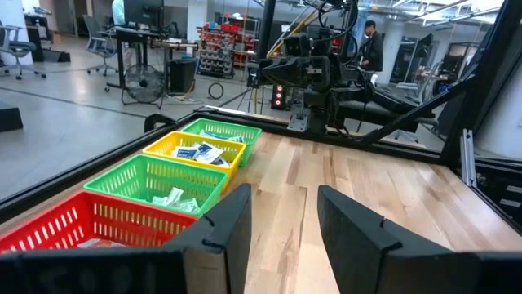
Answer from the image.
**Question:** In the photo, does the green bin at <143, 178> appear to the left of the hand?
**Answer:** Yes.

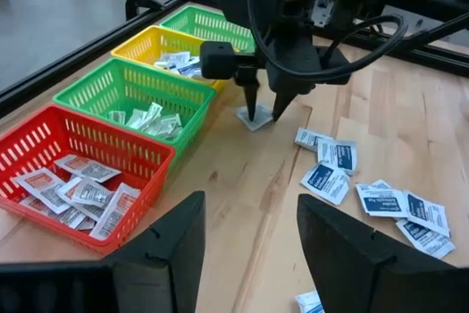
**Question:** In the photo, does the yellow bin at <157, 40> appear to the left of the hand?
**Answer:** Yes.

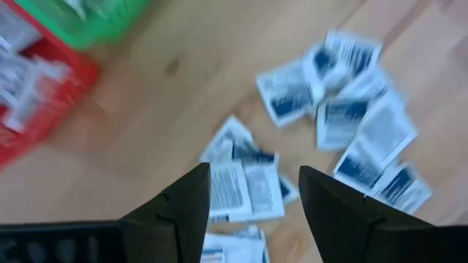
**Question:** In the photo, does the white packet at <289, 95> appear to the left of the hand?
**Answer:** No.

